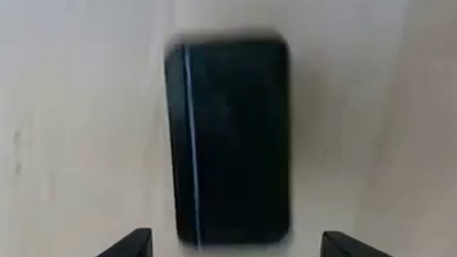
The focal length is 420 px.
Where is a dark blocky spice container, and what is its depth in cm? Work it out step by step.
Pixel: (227, 136)
Edge pixels: (225, 38), (238, 244)
Size in the image = √((238 − 225)² + (244 − 38)²) = 206 px
Real size ≈ 5.3 cm
Distance from the camera = focal length × real size / size in the image = 420 × 5.3 / 206 = 10.8 cm
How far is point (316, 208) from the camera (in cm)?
19.1
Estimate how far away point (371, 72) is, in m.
0.174
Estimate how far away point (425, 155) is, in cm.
18.1
